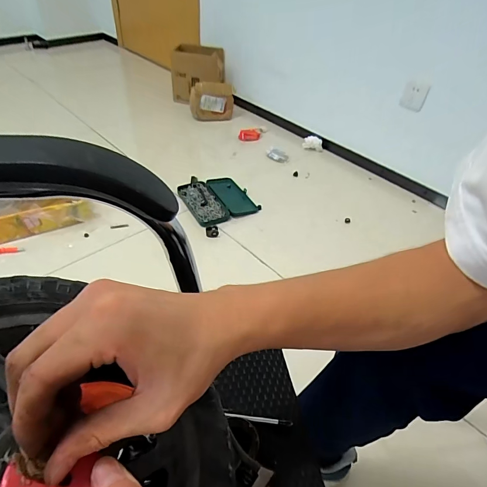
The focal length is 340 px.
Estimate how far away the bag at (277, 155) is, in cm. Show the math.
Endpoints: (267, 151), (288, 160)
Actual size ≈ 10.4 cm
Apparent size = √((288 - 267)² + (160 - 151)²) = 23 px
Distance = focal length × actual size / apparent size = 340 × 10.4 / 23 = 153.7 cm
